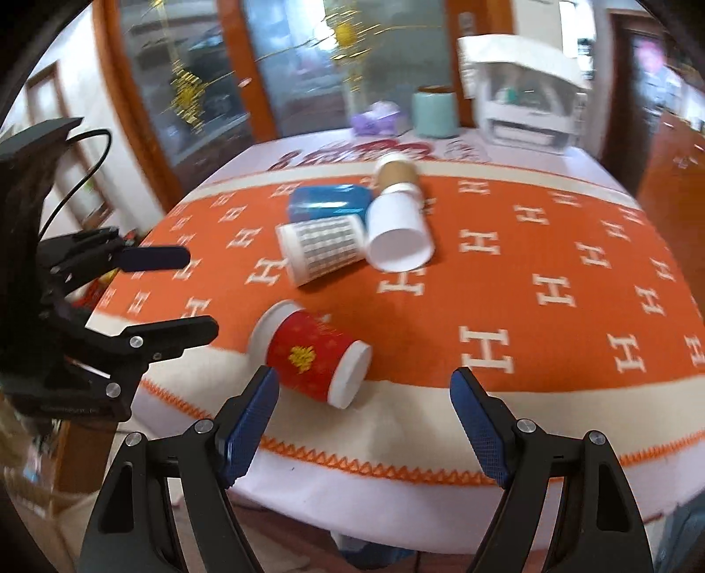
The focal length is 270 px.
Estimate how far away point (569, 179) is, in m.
0.400
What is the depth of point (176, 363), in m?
0.263
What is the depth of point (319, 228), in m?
0.270
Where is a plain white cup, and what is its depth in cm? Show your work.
Position in the image: (400, 243)
Opposite edges: (368, 232), (429, 232)
Apparent span = 429 − 368 = 61 px
Real span ≈ 6.3 cm
Depth = focal length × real span / apparent span = 270 × 6.3 / 61 = 27.9 cm
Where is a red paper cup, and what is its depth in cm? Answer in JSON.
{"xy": [317, 361], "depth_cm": 18.0}
